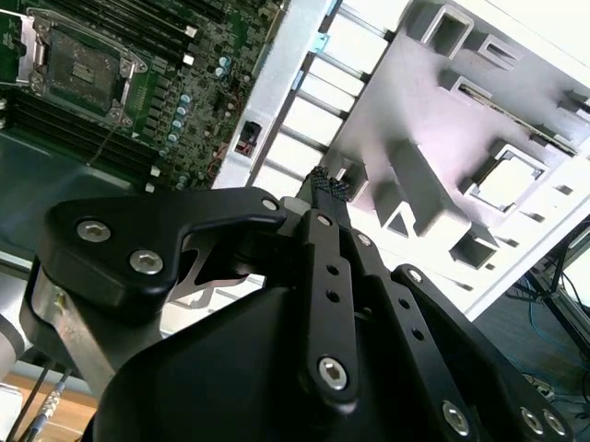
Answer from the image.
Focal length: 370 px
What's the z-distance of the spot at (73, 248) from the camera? It's 6.8 centimeters away.
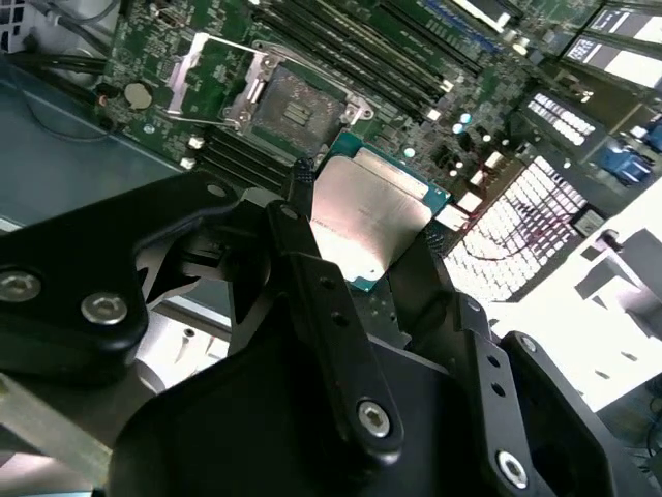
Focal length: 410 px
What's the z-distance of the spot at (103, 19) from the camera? It's 30.3 centimeters away.
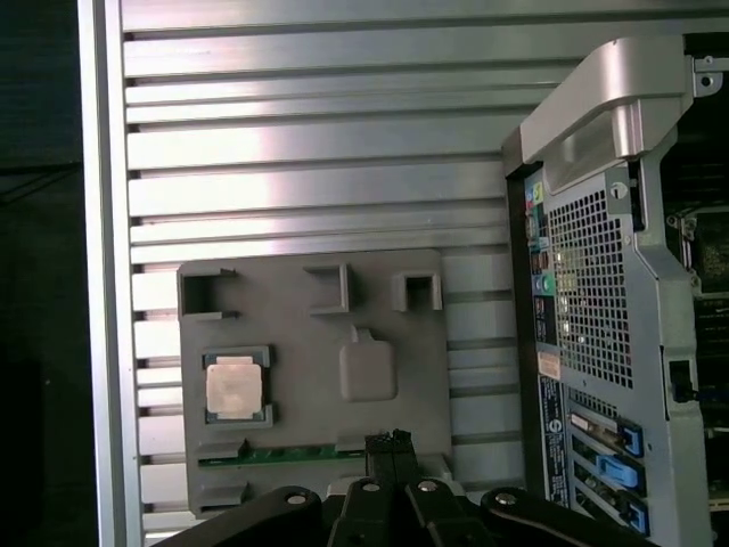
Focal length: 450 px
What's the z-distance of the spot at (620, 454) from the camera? It's 25.1 centimeters away.
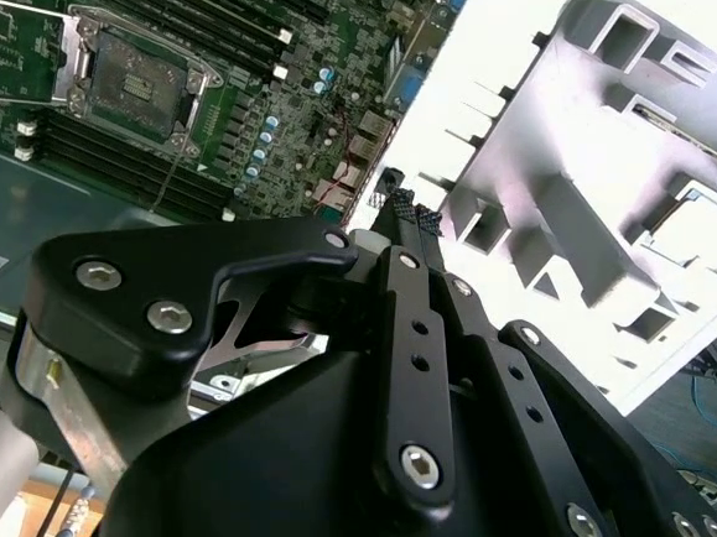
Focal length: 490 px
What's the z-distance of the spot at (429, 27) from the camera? It's 20.6 centimeters away.
